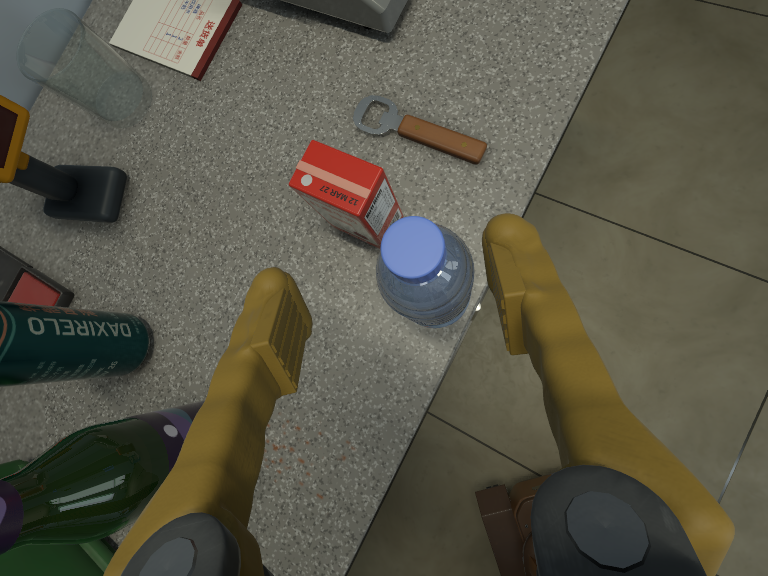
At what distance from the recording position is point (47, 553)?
339 millimetres

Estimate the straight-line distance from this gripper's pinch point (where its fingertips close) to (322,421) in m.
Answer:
0.264

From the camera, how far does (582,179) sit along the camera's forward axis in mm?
1228

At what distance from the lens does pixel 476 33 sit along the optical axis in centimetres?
38.6

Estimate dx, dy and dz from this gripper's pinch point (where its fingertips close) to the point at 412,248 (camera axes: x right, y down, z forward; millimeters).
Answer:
(11, -16, 45)

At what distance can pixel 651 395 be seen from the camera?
3.610ft

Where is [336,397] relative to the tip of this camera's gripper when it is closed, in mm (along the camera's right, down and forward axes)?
(-47, 107, 223)

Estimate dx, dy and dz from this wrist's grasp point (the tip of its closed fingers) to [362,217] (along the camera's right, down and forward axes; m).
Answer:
(-0.018, -0.048, 0.140)

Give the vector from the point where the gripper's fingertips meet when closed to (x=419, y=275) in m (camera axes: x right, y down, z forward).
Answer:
(0.014, -0.003, 0.043)

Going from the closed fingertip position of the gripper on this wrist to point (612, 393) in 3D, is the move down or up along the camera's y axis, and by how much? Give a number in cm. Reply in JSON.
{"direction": "down", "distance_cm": 2.2}

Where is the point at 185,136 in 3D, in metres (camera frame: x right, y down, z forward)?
(-0.230, -0.175, 0.438)

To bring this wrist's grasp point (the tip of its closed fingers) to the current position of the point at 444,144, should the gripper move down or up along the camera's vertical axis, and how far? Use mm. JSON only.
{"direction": "up", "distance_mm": 135}

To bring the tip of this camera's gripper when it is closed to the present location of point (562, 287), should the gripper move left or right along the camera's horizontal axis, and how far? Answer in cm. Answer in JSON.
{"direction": "right", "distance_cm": 4.2}

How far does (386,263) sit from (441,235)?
0.029m

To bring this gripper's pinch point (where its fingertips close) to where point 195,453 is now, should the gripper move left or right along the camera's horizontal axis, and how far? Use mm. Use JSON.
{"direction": "left", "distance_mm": 42}

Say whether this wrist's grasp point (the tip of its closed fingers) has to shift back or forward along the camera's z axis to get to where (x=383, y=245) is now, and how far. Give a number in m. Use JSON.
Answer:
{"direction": "forward", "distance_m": 0.048}

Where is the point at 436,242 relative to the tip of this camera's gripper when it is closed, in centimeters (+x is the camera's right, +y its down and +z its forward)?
(2.2, -1.8, 4.3)

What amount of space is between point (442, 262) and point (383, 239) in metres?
0.031

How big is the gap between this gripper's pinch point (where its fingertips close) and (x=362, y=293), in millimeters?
234

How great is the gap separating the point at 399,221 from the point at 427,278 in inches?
1.22
